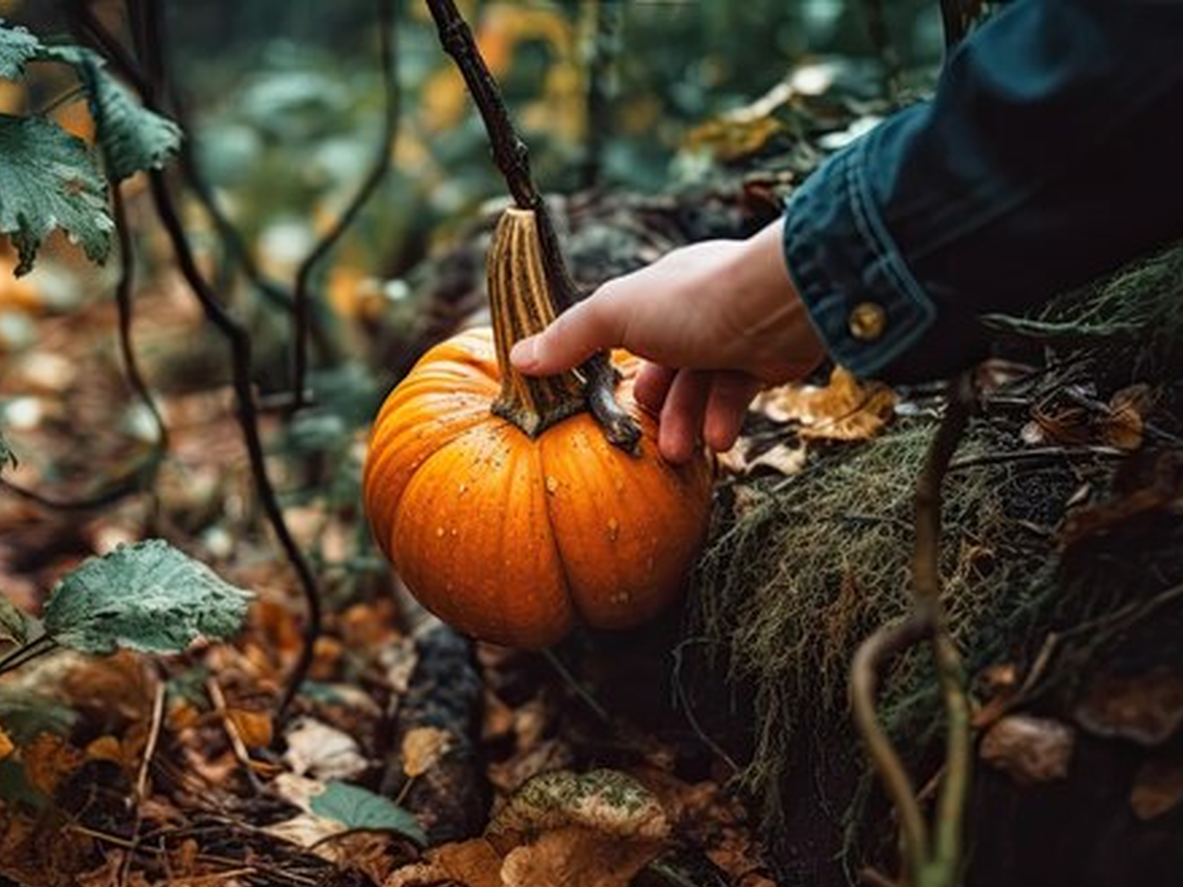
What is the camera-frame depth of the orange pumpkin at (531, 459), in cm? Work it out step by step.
Opposite edges: (506, 208), (541, 647)
Actual size parallel to the image plane ~ 17.6 cm
Size in pixels = sqrt((541 - 506)**2 + (647 - 208)**2) = 440 px
Focal length ~ 1520 px
Distance from the camera = focal length * actual size / size in pixels = 1520 * 17.6 / 440 = 60.8 cm
